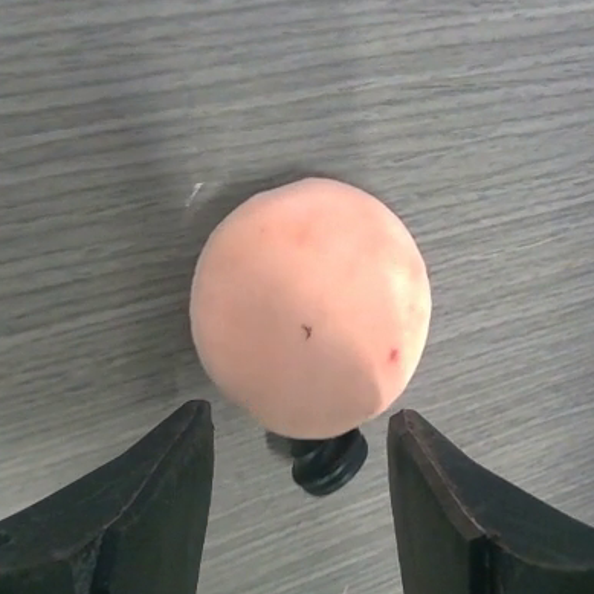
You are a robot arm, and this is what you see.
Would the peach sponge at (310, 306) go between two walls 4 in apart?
Yes.
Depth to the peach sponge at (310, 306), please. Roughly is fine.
I'd say 0.15 m.
